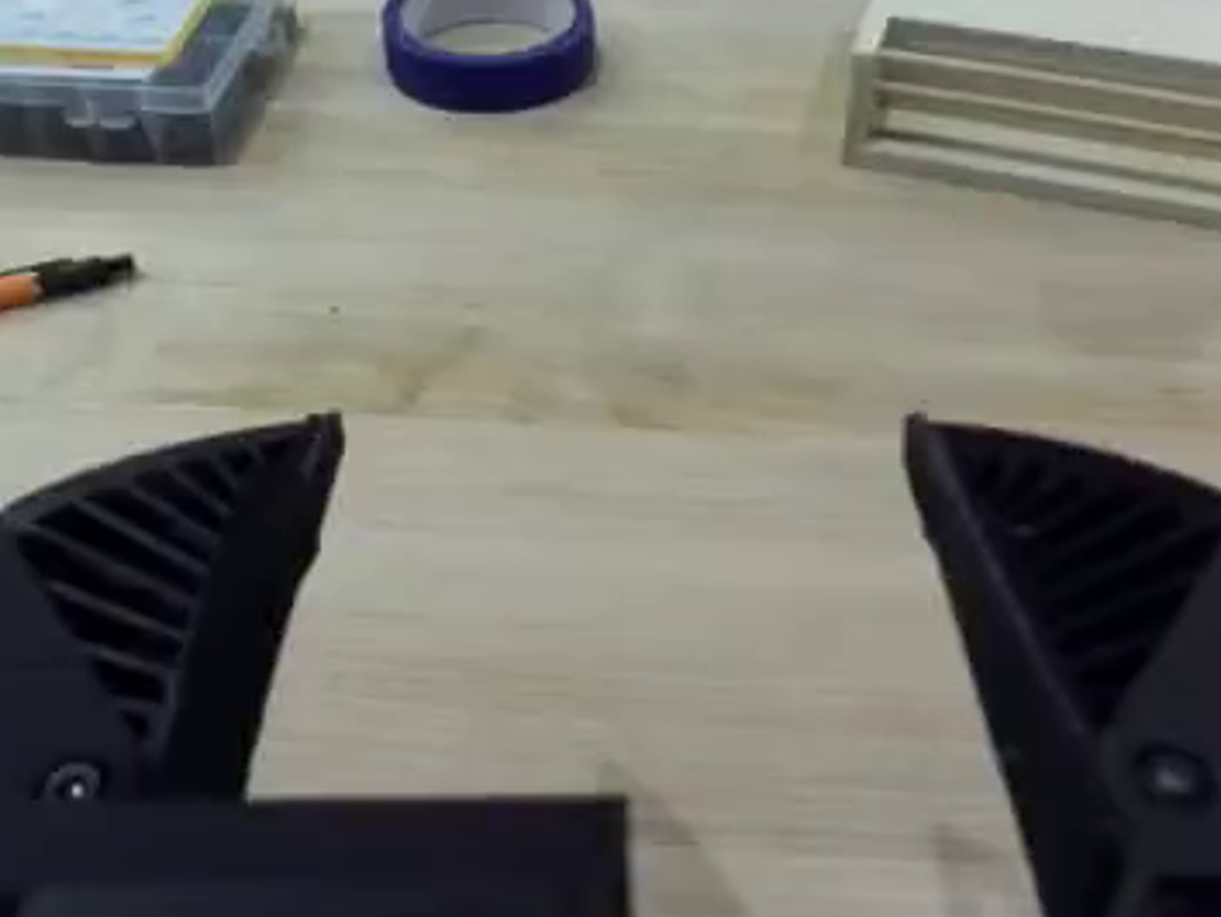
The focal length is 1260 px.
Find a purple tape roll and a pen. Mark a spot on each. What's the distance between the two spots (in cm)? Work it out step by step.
Purple tape roll: pixel (508, 81), depth ≈ 54.2 cm
Pen: pixel (56, 277), depth ≈ 44.8 cm
Difference across the image ≈ 17.6 cm
Depth difference = 54.2 - 44.8 = 9.4 cm
Distance = sqrt(difference across the image^2 + depth difference^2) = sqrt(17.6^2 + 9.4^2) = 20.0 cm
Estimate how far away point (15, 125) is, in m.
0.508
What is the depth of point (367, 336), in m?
0.438
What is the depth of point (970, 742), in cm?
32.2
